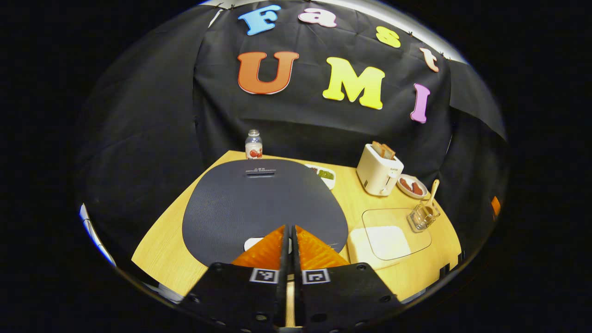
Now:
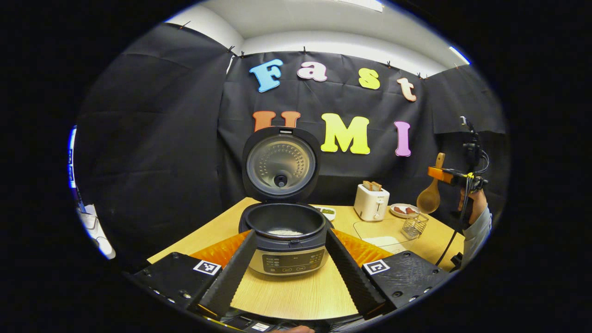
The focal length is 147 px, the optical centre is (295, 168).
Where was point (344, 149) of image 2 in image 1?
[352, 98]
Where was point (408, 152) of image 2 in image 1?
[423, 119]
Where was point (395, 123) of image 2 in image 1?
[414, 85]
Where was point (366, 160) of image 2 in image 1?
[377, 116]
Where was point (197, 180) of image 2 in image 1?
[172, 140]
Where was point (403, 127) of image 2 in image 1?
[423, 92]
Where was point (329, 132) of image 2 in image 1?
[336, 77]
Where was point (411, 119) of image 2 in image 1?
[431, 86]
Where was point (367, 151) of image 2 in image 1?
[379, 105]
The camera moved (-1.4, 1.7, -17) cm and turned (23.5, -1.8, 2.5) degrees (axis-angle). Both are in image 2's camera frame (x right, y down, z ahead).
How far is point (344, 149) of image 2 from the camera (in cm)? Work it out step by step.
Match in image 1: (352, 98)
Lens distortion: too large to triangulate
Estimated depth ≈ 92.7 cm
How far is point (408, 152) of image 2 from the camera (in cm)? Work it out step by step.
Match in image 1: (423, 119)
Lens distortion: too large to triangulate
Estimated depth ≈ 85.3 cm
